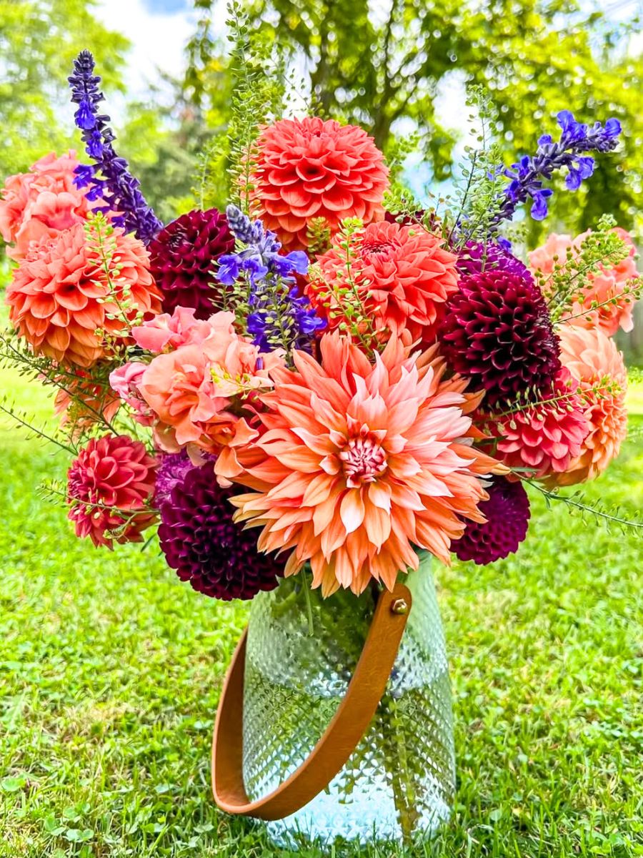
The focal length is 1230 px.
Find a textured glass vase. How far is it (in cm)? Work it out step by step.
Location: (313, 694)
Edge pixels: (300, 575), (390, 838)
Size in pixels = sqrt((390 - 300)^2 + (838 - 575)^2) = 278 px
Real size: about 20.5 cm
Depth = focal length * real size / size in pixels = 1230 * 20.5 / 278 = 90.7 cm
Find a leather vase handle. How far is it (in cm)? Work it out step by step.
Location: (334, 733)
Edge pixels: (218, 806), (411, 602)
Size in pixels = sqrt((411 - 218)^2 + (806 - 602)^2) = 281 px
Real size: about 19.1 cm
Depth = focal length * real size / size in pixels = 1230 * 19.1 / 281 = 83.6 cm
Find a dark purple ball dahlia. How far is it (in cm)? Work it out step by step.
Location: (500, 335)
Edge pixels: (471, 275), (526, 390)
Size in pixels = sqrt((526 - 471)^2 + (390 - 275)^2) = 127 px
Real size: about 7.8 cm
Depth = focal length * real size / size in pixels = 1230 * 7.8 / 127 = 75.5 cm
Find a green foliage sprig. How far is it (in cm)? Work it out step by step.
Location: (476, 175)
Edge pixels: (468, 240), (485, 89)
Size in pixels = sqrt((485 - 468)^2 + (240 - 89)^2) = 152 px
Real size: about 10.1 cm
Depth = focal length * real size / size in pixels = 1230 * 10.1 / 152 = 81.7 cm
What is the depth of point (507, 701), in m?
1.205
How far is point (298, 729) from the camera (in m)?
0.907
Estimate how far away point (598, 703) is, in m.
1.195
